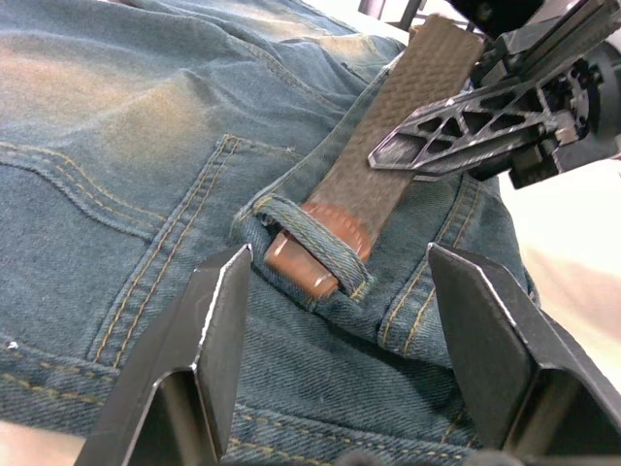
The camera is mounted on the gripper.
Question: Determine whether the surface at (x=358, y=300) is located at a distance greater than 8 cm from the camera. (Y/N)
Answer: Y

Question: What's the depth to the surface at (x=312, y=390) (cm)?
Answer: 11.0 cm.

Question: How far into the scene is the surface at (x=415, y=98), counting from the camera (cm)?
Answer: Maybe 16.3 cm.

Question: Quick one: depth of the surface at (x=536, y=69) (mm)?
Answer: 145 mm, roughly.

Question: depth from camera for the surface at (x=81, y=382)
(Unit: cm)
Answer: The surface at (x=81, y=382) sits about 9.6 cm away.

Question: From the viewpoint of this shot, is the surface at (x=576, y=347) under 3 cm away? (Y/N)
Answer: N

